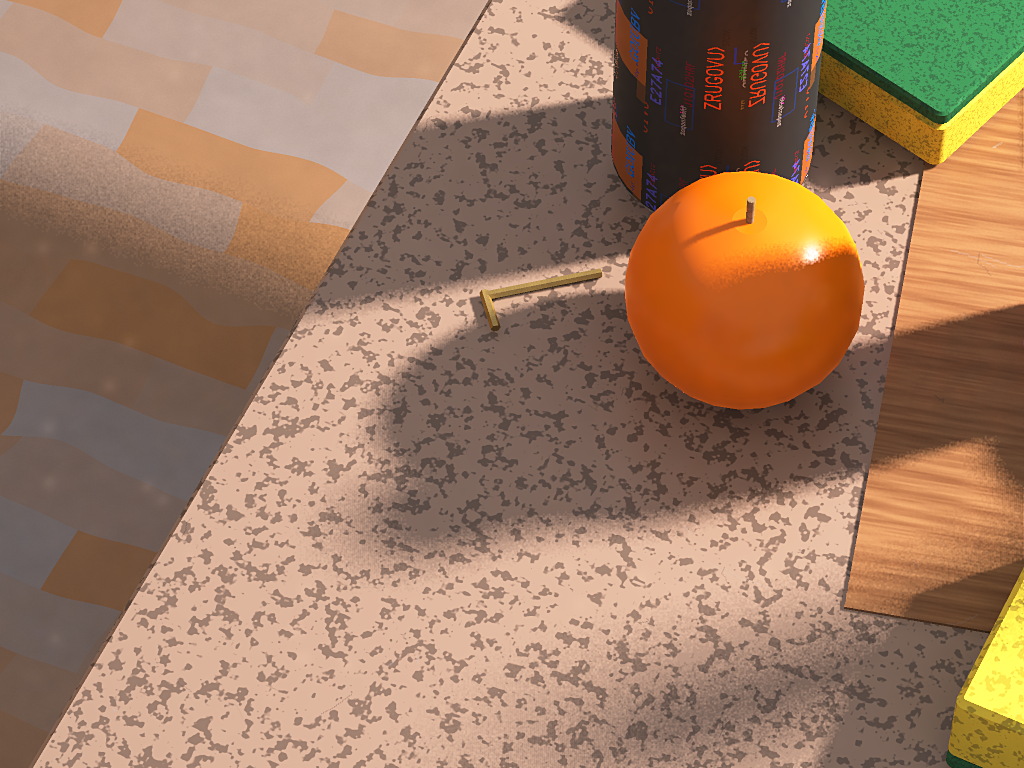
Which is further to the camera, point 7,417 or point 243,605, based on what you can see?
point 7,417

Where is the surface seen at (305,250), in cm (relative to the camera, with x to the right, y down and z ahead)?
(-11.8, -7.6, 218.9)

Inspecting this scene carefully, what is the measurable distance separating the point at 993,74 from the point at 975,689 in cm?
24.4

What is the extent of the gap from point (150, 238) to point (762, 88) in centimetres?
104.1

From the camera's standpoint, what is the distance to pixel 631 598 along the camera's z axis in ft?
3.82

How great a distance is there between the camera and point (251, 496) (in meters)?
1.19

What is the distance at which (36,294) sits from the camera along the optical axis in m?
2.17

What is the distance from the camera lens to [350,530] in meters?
1.18

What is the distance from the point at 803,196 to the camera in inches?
46.35

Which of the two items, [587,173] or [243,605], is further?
[587,173]

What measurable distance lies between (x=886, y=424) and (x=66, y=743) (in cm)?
27.5

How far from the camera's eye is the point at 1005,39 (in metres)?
1.26

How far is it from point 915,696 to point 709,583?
0.238 feet

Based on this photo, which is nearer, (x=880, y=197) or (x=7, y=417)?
(x=880, y=197)

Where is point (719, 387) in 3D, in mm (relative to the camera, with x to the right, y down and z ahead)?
(63, 1, 1172)

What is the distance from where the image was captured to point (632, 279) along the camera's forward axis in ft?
3.87

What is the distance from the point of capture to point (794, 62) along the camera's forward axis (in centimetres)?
119.2

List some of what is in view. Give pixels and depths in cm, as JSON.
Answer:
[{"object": "hex key", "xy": [530, 288], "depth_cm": 123.3}]
